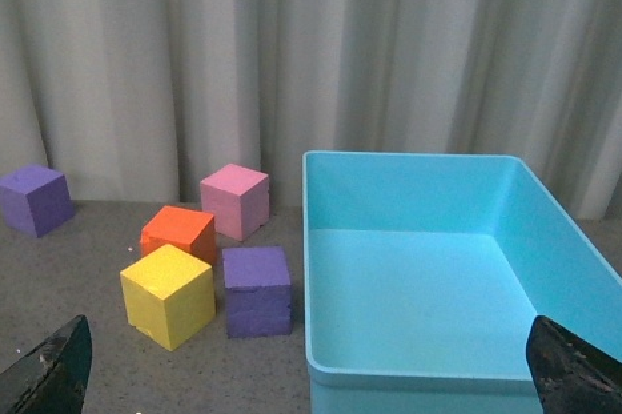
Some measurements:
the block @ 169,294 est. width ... 9.4 centimeters
